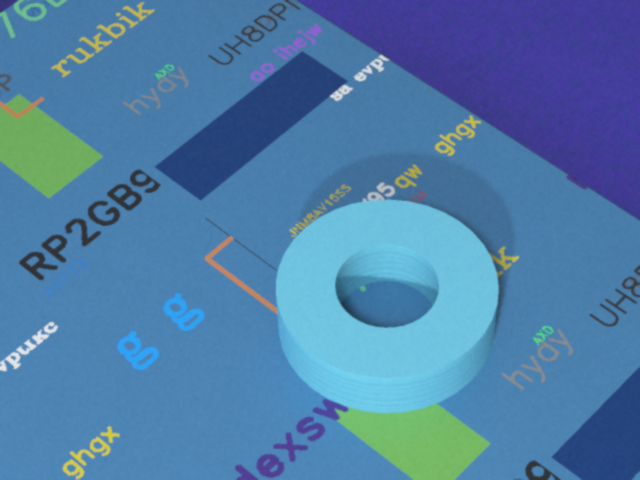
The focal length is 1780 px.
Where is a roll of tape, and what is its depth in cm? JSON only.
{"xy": [381, 354], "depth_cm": 53.2}
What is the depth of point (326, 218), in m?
0.565
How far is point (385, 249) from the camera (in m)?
0.560
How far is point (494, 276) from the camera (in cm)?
54.9
